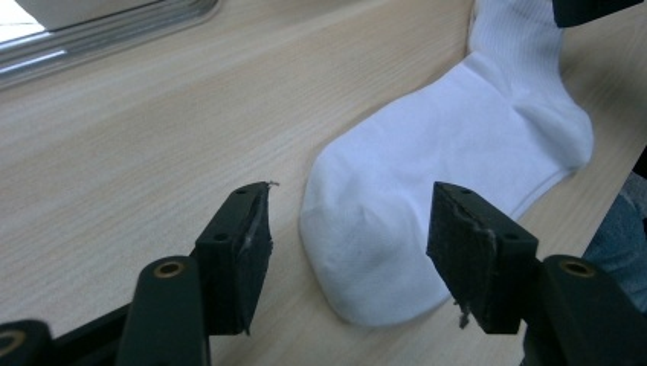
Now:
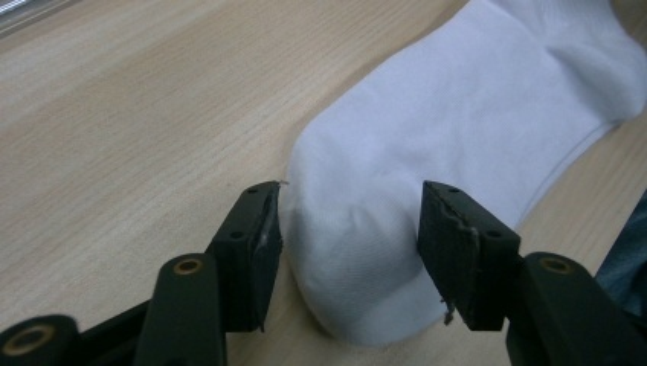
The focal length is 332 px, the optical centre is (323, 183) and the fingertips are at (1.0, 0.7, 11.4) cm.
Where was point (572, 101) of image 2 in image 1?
[535, 149]
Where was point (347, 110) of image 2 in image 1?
[358, 138]
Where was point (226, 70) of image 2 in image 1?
[241, 111]
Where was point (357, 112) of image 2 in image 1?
[366, 140]
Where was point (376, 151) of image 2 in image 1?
[381, 171]
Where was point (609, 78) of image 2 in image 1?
[562, 133]
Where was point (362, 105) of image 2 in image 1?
[370, 135]
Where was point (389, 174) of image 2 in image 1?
[391, 190]
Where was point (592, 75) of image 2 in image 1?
[549, 130]
